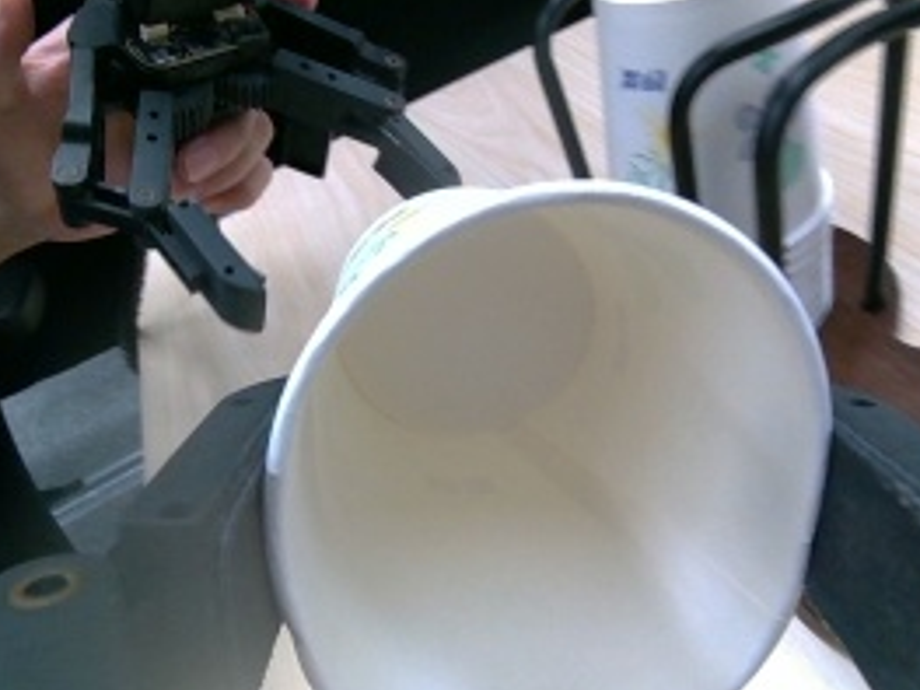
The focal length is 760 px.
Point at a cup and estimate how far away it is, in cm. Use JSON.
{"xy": [543, 471], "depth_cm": 14.9}
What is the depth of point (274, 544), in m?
0.079
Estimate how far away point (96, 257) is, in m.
1.421
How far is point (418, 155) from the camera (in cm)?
26.9
